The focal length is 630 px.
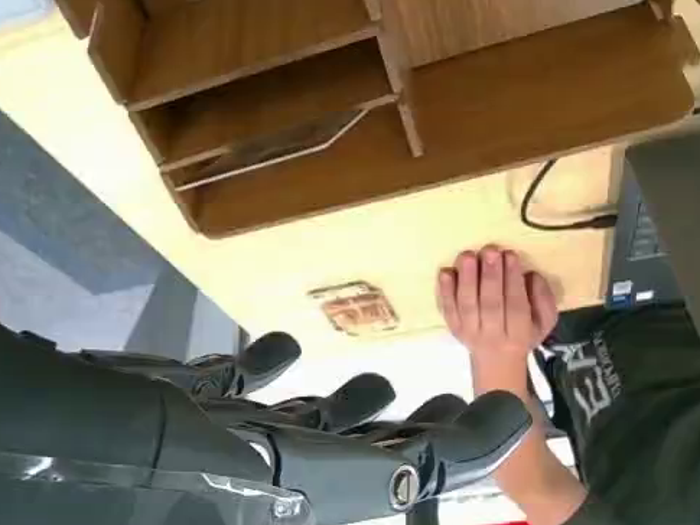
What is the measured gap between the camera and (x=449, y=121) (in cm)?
23.3

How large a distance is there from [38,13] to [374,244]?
0.968ft

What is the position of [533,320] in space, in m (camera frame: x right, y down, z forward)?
(0.167, 0.053, 0.565)

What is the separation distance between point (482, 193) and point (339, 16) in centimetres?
27.0

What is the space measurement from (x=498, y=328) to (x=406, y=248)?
117mm

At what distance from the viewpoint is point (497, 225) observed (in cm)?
49.3

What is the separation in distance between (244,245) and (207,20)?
0.283 metres

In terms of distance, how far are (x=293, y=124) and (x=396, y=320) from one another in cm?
42.6

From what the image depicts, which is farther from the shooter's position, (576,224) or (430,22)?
(576,224)

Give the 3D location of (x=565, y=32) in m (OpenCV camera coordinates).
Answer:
(0.083, -0.089, 0.236)

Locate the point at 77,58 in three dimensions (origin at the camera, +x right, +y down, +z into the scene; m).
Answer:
(-0.147, -0.111, 0.337)

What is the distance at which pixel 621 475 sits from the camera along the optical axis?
0.840 m

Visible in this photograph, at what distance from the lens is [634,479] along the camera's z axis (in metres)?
0.822

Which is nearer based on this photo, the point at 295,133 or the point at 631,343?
the point at 295,133

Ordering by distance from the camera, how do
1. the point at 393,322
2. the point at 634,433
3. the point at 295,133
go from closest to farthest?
the point at 295,133 → the point at 393,322 → the point at 634,433

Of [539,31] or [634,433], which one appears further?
[634,433]

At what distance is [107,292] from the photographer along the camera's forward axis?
6.761ft

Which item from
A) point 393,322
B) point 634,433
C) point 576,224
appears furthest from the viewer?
point 634,433

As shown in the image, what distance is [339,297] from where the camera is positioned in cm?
57.7

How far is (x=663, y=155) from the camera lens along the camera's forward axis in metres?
0.396

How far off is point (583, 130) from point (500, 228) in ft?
0.951

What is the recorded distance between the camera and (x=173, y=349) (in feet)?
4.412

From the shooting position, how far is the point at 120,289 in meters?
2.048
